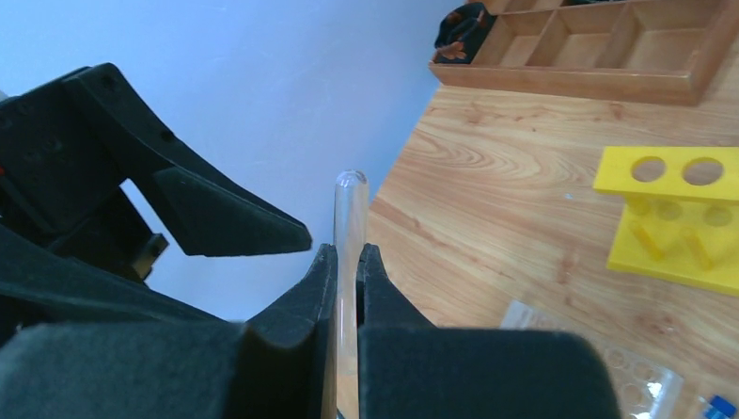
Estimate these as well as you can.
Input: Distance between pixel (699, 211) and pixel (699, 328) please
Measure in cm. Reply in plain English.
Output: Pixel (699, 211) and pixel (699, 328) sit about 9.3 centimetres from each other.
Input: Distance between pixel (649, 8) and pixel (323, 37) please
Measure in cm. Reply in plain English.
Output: Pixel (649, 8) and pixel (323, 37) sit about 39.5 centimetres from each other.
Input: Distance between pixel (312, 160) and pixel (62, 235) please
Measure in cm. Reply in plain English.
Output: Pixel (312, 160) and pixel (62, 235) sit about 47.6 centimetres from each other.
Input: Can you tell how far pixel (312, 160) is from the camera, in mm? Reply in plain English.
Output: Pixel (312, 160) lies at roughly 628 millimetres from the camera.
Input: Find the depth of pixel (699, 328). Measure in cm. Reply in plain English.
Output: The depth of pixel (699, 328) is 30.8 centimetres.
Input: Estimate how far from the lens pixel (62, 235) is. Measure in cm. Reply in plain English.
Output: Measured from the camera, pixel (62, 235) is 16.1 centimetres away.
